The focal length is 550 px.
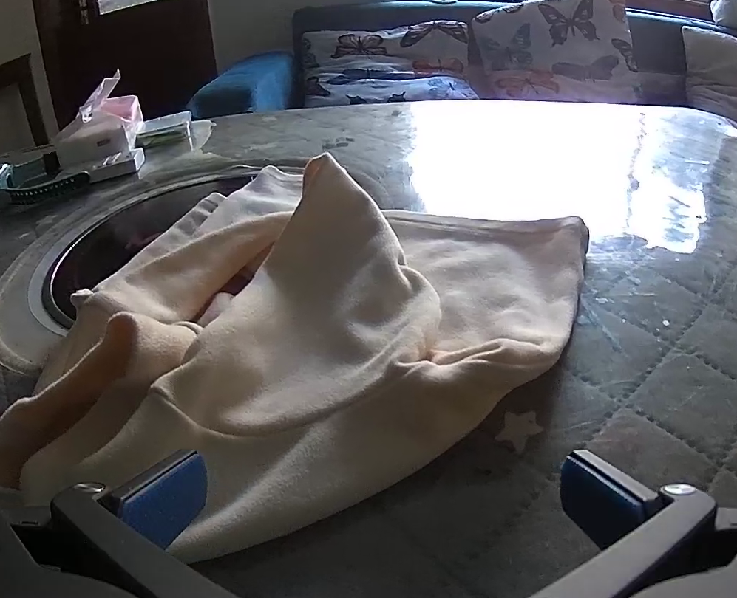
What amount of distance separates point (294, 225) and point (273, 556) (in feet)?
0.542

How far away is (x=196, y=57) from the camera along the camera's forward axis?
88.28 inches

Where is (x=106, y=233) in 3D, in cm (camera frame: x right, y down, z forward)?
(-21.6, -5.5, 41.6)

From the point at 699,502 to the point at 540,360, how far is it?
0.129 m

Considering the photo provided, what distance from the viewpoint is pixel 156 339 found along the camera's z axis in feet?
0.592

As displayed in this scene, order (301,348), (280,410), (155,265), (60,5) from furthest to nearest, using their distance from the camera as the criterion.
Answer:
(60,5) → (155,265) → (301,348) → (280,410)

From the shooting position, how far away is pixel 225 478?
0.595 ft

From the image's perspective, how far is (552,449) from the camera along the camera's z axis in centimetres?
19.9

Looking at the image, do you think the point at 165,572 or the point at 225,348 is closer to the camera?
the point at 165,572

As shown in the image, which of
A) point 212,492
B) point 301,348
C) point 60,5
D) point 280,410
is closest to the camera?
point 212,492

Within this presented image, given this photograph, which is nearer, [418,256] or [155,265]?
[155,265]

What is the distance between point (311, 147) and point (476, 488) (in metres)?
0.418

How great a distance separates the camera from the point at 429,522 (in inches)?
7.02

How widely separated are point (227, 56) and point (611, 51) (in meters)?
1.540

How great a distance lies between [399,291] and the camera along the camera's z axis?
0.251 metres

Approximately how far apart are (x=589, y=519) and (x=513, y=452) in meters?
0.094

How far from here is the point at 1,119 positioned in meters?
2.092

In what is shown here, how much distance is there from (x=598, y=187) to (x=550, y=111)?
23.6 centimetres

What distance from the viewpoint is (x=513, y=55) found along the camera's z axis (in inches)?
72.04

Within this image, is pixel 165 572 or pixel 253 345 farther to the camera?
pixel 253 345

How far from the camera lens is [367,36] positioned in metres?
1.855

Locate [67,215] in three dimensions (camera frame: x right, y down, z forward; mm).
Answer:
(-283, -81, 458)

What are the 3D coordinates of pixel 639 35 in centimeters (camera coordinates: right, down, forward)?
(107.1, -107.1, 182.0)
